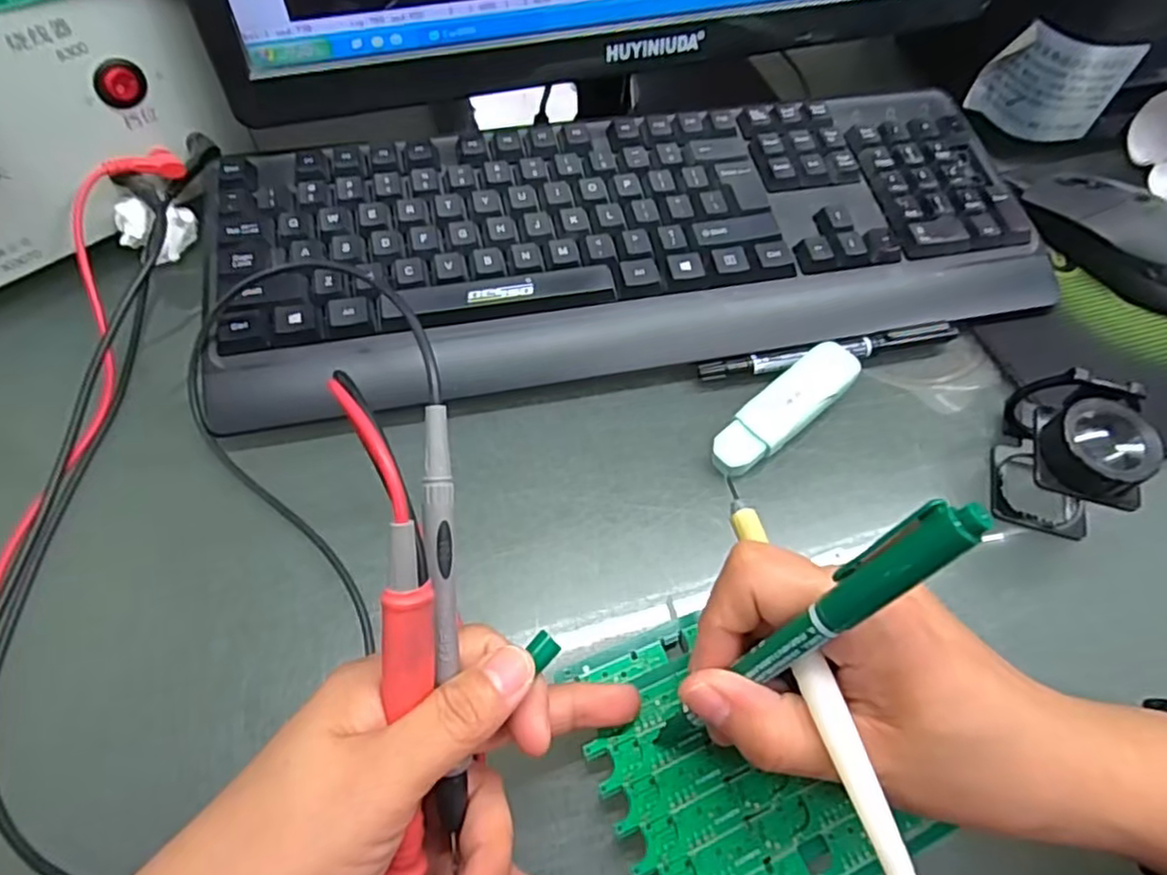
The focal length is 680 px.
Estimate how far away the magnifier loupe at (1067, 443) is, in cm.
29.8
